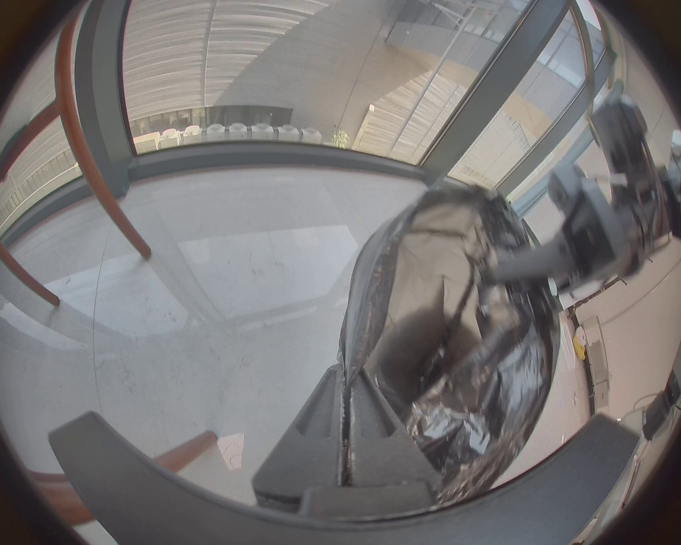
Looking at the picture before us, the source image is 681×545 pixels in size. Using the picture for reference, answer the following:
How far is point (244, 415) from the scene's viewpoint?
0.855 ft

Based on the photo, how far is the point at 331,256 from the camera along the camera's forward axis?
501 millimetres

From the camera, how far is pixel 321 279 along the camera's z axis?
0.456 meters

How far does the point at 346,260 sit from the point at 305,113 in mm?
581

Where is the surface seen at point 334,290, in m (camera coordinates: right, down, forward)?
(-0.017, 0.043, 0.454)

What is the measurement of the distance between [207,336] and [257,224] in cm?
30.6

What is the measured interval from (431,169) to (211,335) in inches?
49.92

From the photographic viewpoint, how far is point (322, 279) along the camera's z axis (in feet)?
1.500

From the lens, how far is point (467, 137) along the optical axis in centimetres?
71.6

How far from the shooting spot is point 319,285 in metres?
0.447

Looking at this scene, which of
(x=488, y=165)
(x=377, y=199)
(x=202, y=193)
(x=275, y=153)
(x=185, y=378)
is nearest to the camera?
(x=185, y=378)

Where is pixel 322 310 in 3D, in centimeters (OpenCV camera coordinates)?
(-4.3, 8.5, 41.8)

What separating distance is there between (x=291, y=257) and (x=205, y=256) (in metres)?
0.212

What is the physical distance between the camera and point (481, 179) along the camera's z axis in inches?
52.69

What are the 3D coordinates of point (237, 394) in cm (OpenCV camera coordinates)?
(-19.2, 22.4, 27.4)

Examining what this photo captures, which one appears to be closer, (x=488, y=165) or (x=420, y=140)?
(x=420, y=140)

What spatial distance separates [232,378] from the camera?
0.939ft

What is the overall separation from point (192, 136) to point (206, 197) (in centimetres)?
27.0

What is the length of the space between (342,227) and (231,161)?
0.460m

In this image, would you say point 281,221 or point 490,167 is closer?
point 281,221

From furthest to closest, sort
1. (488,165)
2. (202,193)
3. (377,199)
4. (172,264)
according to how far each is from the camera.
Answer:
1. (488,165)
2. (377,199)
3. (202,193)
4. (172,264)

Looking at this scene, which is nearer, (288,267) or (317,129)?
(288,267)

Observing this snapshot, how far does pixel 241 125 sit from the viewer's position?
487 millimetres
